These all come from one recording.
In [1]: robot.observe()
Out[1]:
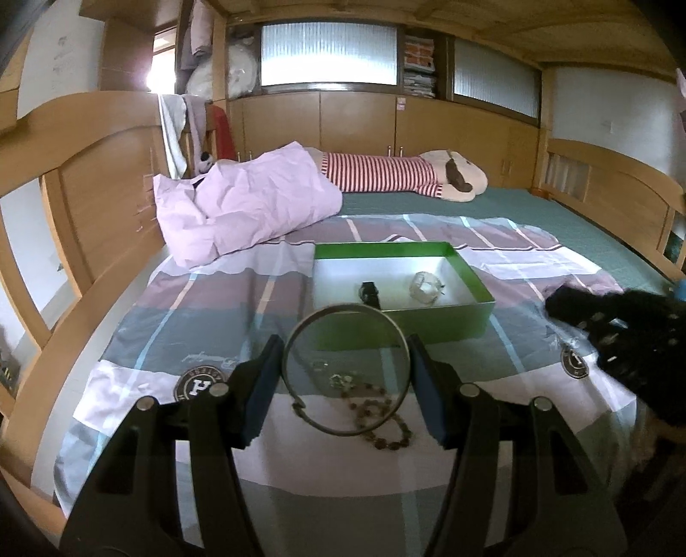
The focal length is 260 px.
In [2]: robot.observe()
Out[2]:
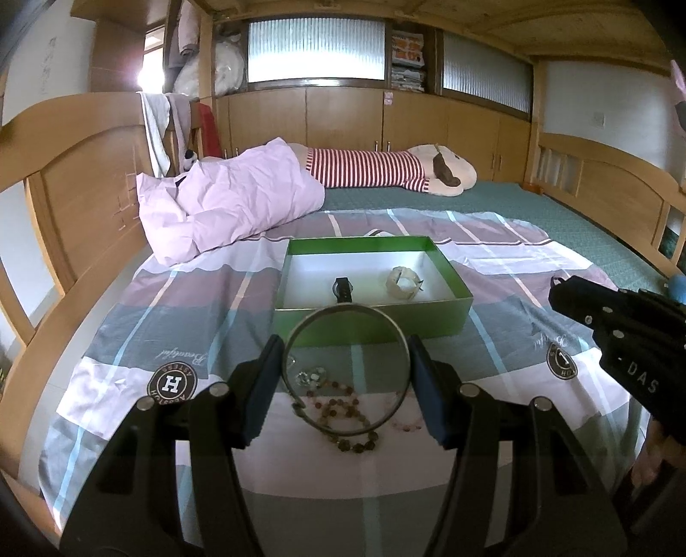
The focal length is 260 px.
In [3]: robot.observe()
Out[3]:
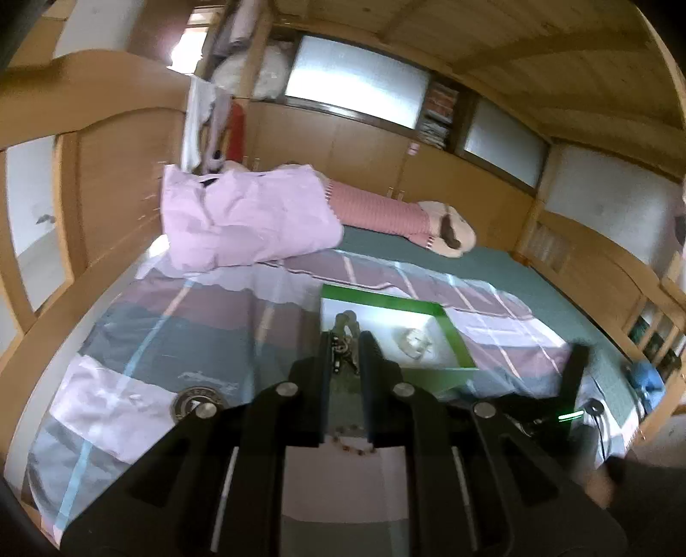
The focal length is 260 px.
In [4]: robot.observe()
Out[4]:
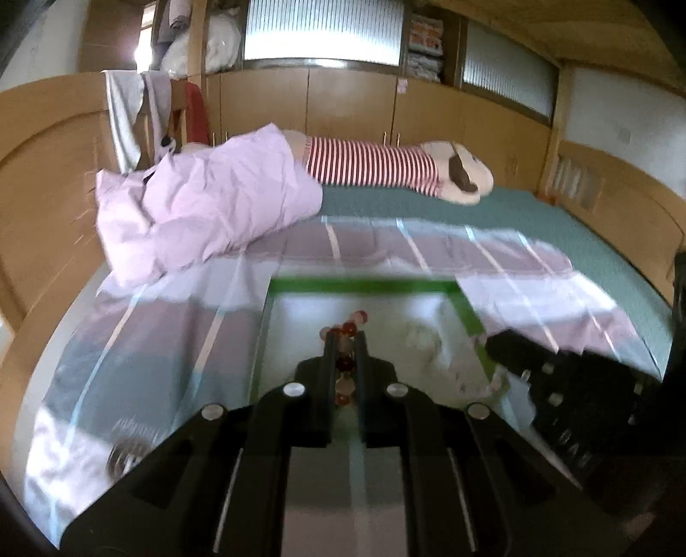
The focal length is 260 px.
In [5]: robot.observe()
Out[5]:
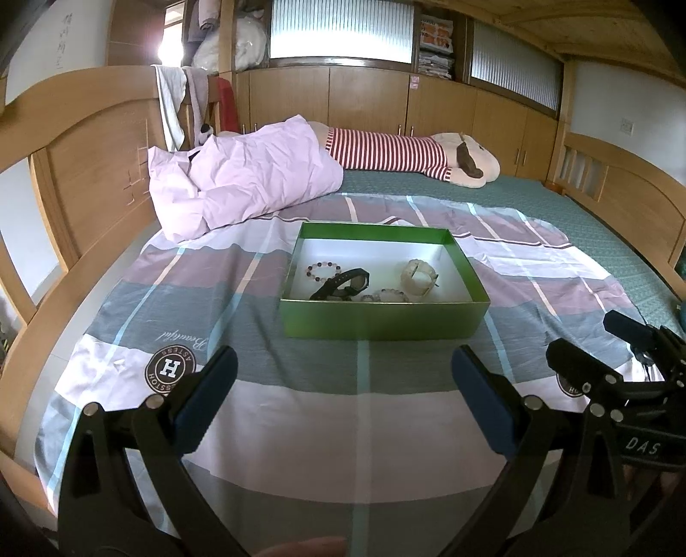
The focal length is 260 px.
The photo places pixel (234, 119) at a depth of 99.7 cm.
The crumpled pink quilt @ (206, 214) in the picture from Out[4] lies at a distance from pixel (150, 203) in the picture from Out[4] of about 14.5 cm.
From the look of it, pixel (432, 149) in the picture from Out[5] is 98.5 cm from the camera.
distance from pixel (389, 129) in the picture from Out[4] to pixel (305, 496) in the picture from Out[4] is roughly 123.7 cm
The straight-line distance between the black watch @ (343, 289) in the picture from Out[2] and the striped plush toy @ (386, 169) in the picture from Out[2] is 80.7 cm.
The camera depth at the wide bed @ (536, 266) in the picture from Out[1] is 56.7 cm.
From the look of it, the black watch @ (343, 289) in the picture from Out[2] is 42.5 cm from the camera.
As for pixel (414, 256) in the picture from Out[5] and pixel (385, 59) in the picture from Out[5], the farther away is pixel (385, 59) in the picture from Out[5].
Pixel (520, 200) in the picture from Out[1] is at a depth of 113.9 cm.
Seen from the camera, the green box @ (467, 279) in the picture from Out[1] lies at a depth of 42.9 cm.
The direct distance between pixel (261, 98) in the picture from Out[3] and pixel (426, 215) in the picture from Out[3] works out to 98.0 cm.
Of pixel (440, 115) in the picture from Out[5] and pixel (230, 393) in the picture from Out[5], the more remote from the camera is pixel (440, 115) in the picture from Out[5].
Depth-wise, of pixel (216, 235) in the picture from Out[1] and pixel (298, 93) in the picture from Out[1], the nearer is pixel (216, 235) in the picture from Out[1].
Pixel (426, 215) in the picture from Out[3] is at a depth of 118.6 cm.
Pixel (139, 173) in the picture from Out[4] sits 46.7 cm from the camera.
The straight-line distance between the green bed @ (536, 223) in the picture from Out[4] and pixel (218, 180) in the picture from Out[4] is 110.6 cm.
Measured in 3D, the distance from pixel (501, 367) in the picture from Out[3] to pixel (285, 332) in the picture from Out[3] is 47.0 cm.
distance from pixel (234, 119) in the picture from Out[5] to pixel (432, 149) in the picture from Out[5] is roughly 90.0 cm
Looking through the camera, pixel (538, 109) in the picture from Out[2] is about 108.6 cm away.
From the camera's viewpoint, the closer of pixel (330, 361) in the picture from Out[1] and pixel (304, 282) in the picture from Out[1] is pixel (330, 361) in the picture from Out[1].
